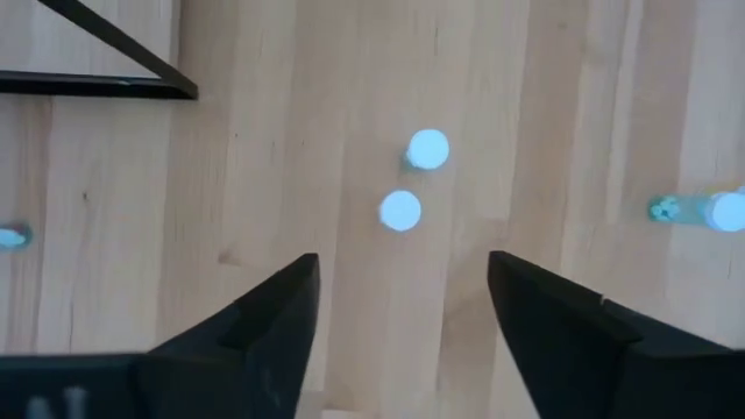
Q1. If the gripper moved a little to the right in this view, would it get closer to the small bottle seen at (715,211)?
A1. Yes

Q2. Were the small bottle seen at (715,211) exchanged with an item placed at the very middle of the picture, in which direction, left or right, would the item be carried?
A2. Right

